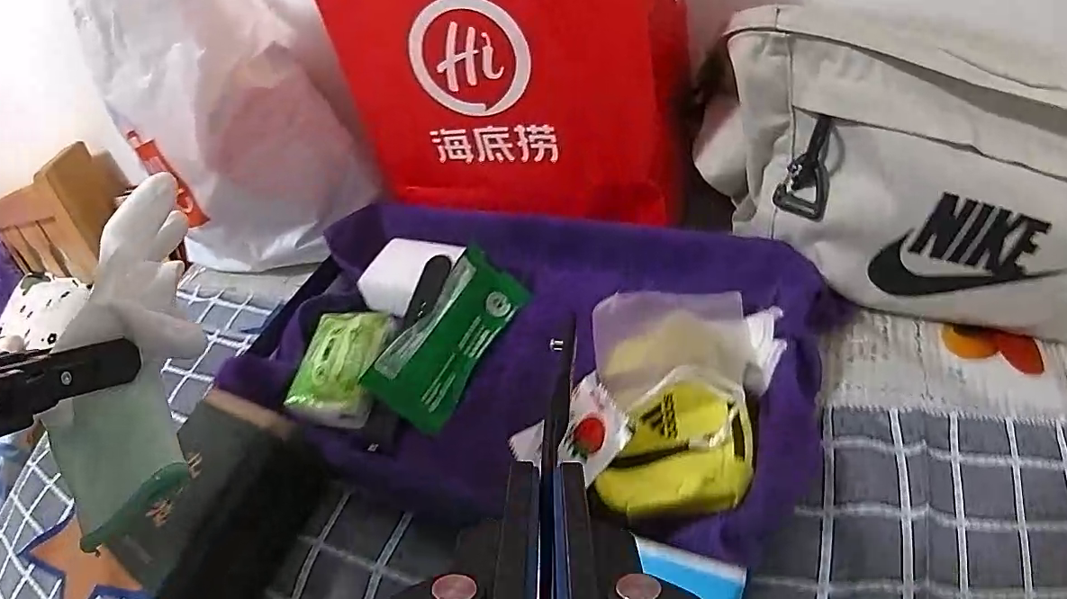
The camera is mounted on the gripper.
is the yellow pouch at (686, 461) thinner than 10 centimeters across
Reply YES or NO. YES
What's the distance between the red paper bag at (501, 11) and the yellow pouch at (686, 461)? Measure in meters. It's about 0.264 meters.
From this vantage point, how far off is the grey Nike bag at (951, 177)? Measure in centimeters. Roughly 23.6 centimeters from the viewpoint.
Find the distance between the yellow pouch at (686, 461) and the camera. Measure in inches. The depth is 9.1 inches.
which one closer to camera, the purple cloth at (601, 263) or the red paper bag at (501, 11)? It looks like the red paper bag is nearer.
